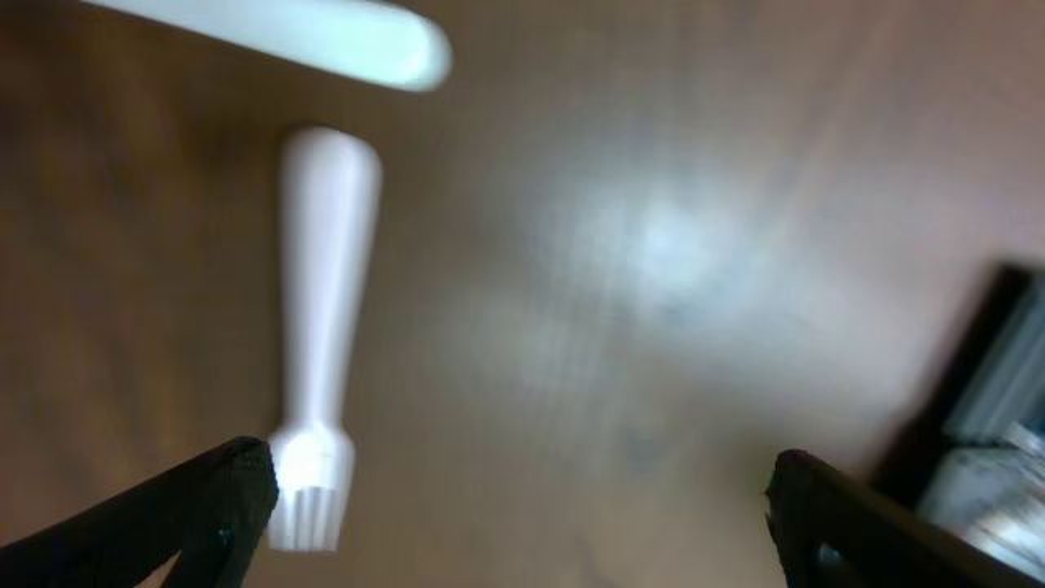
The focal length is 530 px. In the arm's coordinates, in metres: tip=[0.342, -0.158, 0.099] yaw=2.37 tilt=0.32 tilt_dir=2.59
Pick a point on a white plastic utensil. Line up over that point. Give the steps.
White plastic utensil: pixel (332, 165)
Where the gripper would land: (424, 284)
Offset right in the picture ≈ -0.027 m
Offset up in the picture ≈ 0.044 m
Picture right, in the arm's axes = (cos(yaw), sin(yaw)) = (cos(2.37), sin(2.37)) = (-0.717, 0.697)
Picture up, in the arm's axes = (-sin(yaw), cos(yaw)) = (-0.697, -0.717)
Move = offset right * picture right + offset up * picture up = -0.027 * (-0.717, 0.697) + 0.044 * (-0.697, -0.717) = (-0.011, -0.050) m
Target = tip + move = (0.342, -0.158) + (-0.011, -0.050) = (0.331, -0.208) m
Length of the move = sqrt((-0.011)^2 + (-0.050)^2) = 0.051 m
Already lined up (within 0.02 m)? 0.051 >= 0.02, so no
